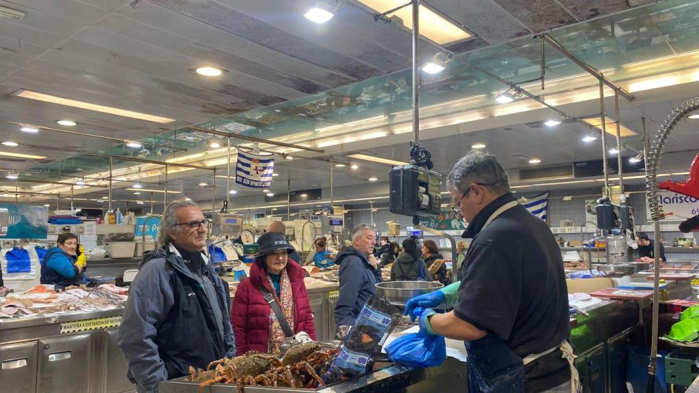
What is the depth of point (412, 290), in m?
2.30
